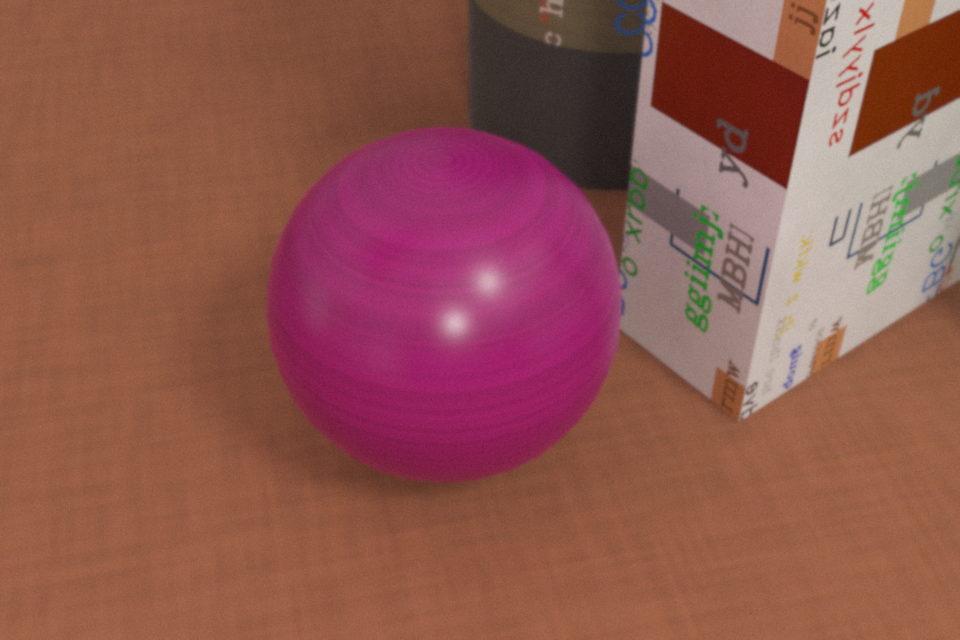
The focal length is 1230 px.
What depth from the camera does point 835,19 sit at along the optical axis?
197 millimetres

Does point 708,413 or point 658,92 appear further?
point 708,413

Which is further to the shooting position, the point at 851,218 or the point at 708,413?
the point at 708,413

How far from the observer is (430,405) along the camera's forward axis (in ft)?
0.671

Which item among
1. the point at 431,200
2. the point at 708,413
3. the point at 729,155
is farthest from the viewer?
the point at 708,413

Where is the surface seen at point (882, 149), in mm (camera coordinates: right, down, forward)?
(75, -32, 231)

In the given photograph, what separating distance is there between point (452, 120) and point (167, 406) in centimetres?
12.5

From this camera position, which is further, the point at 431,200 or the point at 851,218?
the point at 851,218

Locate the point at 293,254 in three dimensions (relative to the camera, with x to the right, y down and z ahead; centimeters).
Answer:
(-3.2, -1.1, 21.4)

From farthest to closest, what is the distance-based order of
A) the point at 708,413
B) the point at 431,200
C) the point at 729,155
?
1. the point at 708,413
2. the point at 729,155
3. the point at 431,200

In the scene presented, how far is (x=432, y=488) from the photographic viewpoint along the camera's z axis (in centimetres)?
24.3

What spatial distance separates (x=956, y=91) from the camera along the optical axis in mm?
237

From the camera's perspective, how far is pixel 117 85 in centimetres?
35.5

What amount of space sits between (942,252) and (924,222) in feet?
0.060

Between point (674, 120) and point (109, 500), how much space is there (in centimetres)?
13.2

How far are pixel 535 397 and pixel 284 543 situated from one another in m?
0.060

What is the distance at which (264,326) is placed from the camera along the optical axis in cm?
27.8

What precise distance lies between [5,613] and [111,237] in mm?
110

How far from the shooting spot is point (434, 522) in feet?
0.777

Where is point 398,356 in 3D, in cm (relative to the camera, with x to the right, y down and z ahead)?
(-1.3, 0.6, 20.2)

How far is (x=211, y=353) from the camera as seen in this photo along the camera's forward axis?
272 millimetres

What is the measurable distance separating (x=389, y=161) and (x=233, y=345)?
80 mm

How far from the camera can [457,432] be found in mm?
208
